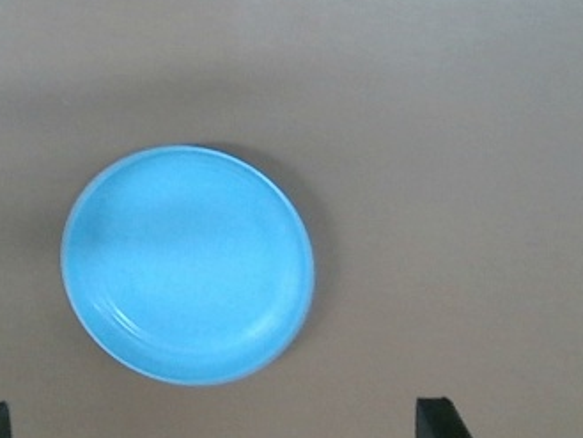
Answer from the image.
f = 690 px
How distant is the spot at (16, 289) from the spot at (98, 91)?
[A] 7.0 centimeters
[B] 4.3 centimeters
[C] 11.5 centimeters
[D] 18.8 centimeters
[D] 18.8 centimeters
Give the 3D distance separating the spot at (355, 139) and the round blue plate at (186, 265).
[A] 16.9 centimeters
[B] 24.4 centimeters
[A] 16.9 centimeters
Say the depth of the spot at (355, 139).
[A] 52.8 centimeters
[B] 76.9 centimeters
[A] 52.8 centimeters
From where this photo was taken, how far away is the spot at (307, 392)?
[A] 59.5 centimeters
[B] 40.7 centimeters
[A] 59.5 centimeters
What is the depth value of the spot at (31, 178)?
[A] 106.3 centimeters
[B] 206.1 centimeters
[C] 54.8 centimeters
[C] 54.8 centimeters
What distance is the round blue plate at (186, 265) from the camera at?
[A] 55.8 centimeters
[B] 32.4 centimeters
[A] 55.8 centimeters
